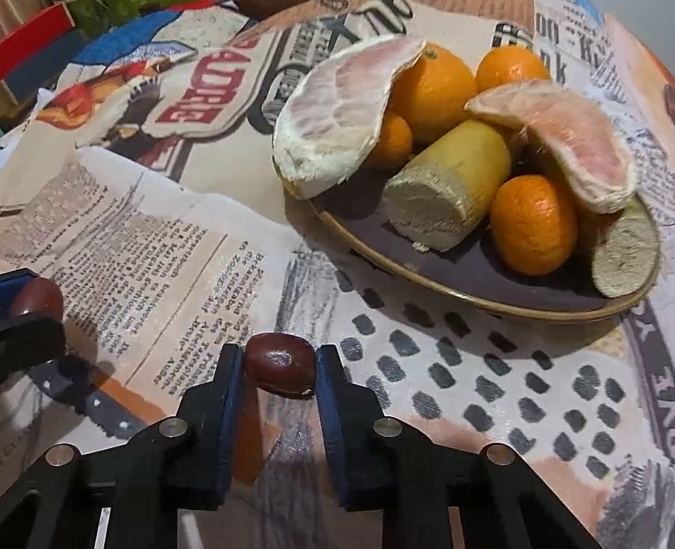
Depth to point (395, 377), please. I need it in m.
~0.127 m
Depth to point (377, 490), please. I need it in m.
~0.068 m
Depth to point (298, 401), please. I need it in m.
~0.124 m
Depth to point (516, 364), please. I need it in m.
~0.127 m
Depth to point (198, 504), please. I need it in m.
~0.061 m
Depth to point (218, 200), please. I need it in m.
~0.166 m
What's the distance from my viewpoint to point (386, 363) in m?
~0.130 m
